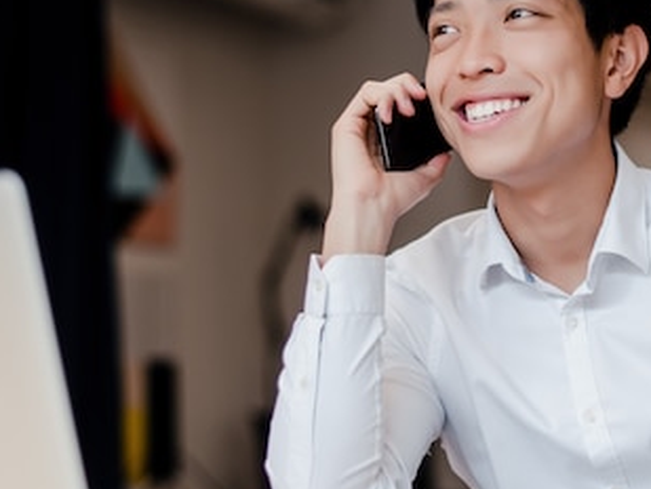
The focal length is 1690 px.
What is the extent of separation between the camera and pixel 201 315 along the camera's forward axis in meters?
7.75

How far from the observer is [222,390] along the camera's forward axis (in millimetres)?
7836

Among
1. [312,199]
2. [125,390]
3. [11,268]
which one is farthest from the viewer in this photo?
[312,199]

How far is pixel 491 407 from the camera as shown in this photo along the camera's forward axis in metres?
1.77

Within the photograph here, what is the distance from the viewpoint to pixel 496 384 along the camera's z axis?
5.78 ft

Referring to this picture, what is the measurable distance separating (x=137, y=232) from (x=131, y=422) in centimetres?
82

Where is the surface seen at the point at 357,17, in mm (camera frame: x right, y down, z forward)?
(156, -1121, 8328)

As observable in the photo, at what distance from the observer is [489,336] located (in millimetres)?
1790

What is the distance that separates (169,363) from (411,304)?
538cm

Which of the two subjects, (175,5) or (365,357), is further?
(175,5)

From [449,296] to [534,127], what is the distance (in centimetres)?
21

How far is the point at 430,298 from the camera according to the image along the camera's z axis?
1.87 m

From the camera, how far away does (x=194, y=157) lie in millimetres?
7800

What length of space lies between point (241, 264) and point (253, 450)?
0.89 metres

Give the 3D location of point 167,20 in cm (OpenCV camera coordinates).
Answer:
(-72, -102, 765)

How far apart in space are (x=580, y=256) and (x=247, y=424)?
621cm

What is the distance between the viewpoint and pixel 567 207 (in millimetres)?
1822

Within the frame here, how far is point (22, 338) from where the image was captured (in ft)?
3.29

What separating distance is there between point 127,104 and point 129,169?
28 centimetres

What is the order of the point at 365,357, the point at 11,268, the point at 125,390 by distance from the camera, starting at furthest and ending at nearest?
the point at 125,390 > the point at 365,357 > the point at 11,268

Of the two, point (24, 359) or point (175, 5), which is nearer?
point (24, 359)

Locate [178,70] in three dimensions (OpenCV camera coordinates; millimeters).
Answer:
(-672, -793, 7704)

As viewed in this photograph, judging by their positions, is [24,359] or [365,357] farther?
[365,357]
